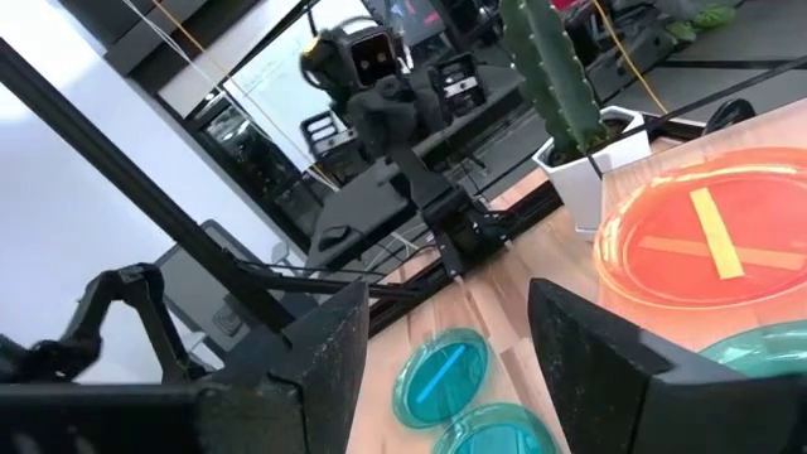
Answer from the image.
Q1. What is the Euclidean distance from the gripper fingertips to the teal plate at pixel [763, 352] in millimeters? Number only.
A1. 192

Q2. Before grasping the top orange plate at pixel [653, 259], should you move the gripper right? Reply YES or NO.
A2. YES

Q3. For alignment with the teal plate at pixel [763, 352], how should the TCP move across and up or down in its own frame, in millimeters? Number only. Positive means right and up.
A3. (164, -73)

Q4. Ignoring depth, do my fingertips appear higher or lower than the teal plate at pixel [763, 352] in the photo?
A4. higher

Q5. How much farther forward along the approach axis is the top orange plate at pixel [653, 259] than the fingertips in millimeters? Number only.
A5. 180

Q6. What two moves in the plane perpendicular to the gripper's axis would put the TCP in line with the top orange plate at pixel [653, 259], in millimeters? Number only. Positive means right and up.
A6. (170, -73)

